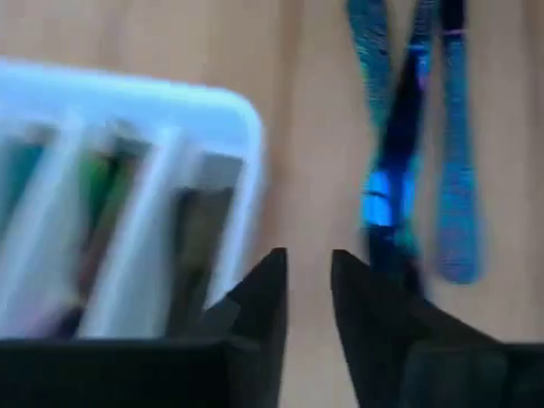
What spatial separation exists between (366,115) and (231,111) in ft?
0.23

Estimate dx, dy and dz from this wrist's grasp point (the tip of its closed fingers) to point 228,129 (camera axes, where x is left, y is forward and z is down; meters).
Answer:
(0.032, 0.058, -0.052)

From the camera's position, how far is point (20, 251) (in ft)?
0.63

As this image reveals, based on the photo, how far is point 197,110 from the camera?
163mm

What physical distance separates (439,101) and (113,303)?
179 millimetres

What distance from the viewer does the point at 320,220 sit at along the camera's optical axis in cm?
18.2

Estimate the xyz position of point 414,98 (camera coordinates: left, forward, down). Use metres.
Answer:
(-0.070, 0.178, -0.052)

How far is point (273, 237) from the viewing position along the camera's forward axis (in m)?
0.19

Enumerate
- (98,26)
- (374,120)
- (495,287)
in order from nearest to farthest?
(495,287), (374,120), (98,26)

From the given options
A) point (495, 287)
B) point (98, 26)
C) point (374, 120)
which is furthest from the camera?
point (98, 26)

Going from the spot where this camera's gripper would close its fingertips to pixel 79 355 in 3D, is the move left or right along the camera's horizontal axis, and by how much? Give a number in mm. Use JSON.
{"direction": "left", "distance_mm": 30}

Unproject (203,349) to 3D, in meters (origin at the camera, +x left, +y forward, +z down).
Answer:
(0.007, 0.035, 0.014)

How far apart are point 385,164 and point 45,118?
0.20 m

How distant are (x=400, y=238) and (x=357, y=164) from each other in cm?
4.1

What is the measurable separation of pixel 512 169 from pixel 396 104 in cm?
6.0

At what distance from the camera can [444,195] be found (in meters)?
0.17

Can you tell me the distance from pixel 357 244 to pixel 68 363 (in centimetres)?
15.4

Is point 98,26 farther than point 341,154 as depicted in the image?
Yes

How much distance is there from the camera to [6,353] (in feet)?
0.11

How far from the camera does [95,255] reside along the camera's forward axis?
0.20 meters

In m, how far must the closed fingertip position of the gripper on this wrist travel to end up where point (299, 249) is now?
0.07

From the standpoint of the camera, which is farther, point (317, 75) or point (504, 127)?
point (317, 75)

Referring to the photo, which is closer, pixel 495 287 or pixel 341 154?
pixel 495 287

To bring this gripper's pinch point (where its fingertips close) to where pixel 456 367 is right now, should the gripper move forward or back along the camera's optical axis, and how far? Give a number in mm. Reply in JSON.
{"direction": "back", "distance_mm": 62}

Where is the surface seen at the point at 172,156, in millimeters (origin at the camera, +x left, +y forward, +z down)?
(50, 188, -24)

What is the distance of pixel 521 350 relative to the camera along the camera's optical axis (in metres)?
0.04

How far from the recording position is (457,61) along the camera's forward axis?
6.93 inches
